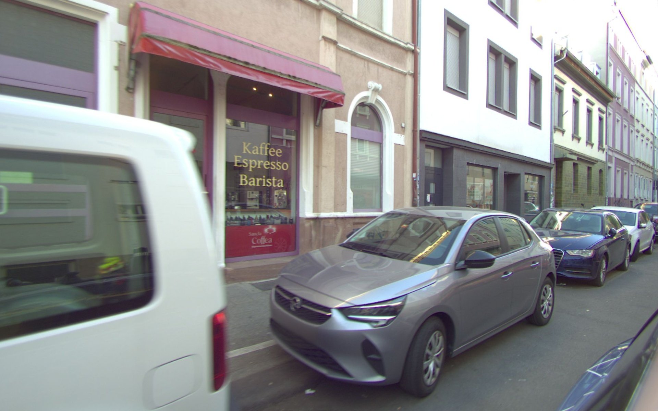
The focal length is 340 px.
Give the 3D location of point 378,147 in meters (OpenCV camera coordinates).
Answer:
(1.31, -1.26, 8.30)

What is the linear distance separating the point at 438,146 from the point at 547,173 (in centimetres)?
801

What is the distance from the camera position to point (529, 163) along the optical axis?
1359cm

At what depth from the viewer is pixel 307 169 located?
668cm

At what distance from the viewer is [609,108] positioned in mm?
22151

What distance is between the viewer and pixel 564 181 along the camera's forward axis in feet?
54.4

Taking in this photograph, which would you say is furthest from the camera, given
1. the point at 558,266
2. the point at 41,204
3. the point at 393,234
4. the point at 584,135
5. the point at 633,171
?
the point at 633,171

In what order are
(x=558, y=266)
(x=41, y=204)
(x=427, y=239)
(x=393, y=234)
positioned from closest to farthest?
(x=41, y=204), (x=393, y=234), (x=427, y=239), (x=558, y=266)

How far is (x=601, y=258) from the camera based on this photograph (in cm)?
637

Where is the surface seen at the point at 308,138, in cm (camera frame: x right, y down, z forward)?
(-32, -118, 666)

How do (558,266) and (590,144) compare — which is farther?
(590,144)

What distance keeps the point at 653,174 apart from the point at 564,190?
86.5 feet

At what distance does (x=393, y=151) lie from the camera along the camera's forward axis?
27.2 ft

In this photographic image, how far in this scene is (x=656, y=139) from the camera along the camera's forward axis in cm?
3446

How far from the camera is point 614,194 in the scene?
23390 mm

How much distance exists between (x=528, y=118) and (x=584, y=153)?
23.9 feet

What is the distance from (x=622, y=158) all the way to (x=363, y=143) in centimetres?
2639

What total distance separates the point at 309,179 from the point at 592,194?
66.6 feet

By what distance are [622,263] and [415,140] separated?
5.66 metres

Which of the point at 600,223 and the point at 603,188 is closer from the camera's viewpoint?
the point at 600,223

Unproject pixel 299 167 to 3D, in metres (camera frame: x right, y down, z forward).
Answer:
(-0.50, -0.65, 6.74)

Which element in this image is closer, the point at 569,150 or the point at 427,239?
the point at 427,239

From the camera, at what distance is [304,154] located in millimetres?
6680
